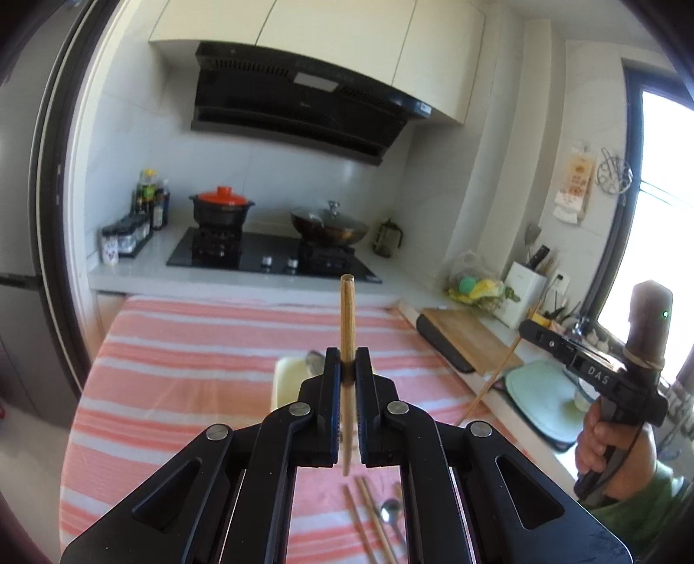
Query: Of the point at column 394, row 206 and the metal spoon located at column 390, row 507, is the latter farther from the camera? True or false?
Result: False
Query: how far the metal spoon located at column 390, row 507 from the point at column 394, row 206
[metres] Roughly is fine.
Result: Approx. 1.33 metres
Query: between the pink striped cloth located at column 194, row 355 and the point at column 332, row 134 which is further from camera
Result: The point at column 332, row 134
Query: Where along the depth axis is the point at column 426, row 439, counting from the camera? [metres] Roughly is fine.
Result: Approx. 0.06 metres
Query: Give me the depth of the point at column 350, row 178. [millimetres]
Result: Approx. 1251 millimetres
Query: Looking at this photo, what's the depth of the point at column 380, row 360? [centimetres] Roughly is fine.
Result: Approx. 65 centimetres
